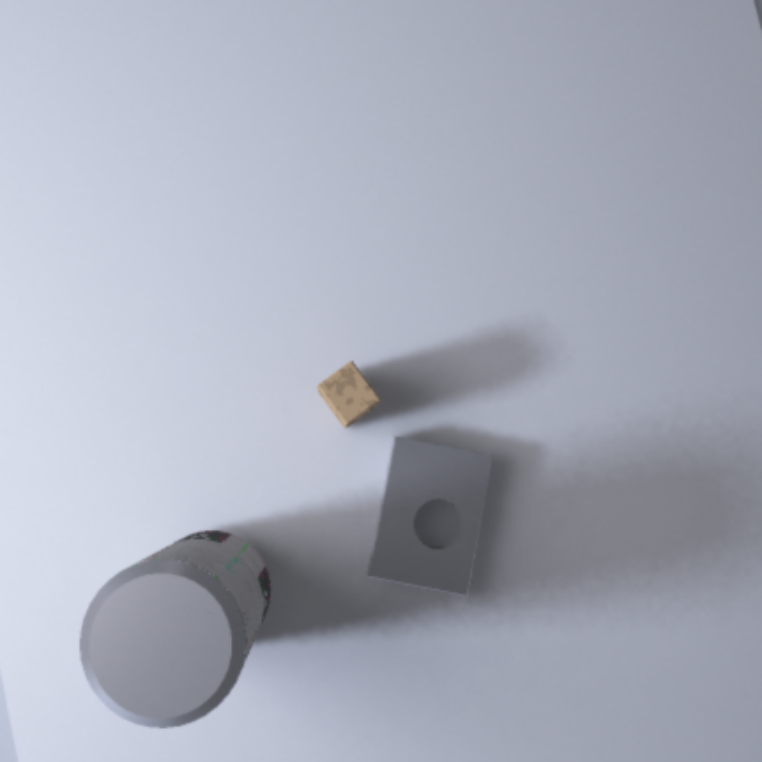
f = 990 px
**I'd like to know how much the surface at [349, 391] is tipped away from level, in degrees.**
0

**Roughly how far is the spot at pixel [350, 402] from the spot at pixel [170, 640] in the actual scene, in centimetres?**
12.9

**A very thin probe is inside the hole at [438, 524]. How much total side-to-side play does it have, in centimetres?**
2.2

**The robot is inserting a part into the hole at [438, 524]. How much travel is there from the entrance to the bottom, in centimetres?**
1.2

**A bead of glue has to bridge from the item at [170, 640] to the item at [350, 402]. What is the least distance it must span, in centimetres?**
6.7

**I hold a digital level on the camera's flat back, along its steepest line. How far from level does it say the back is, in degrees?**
5

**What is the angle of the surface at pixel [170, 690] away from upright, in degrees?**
90

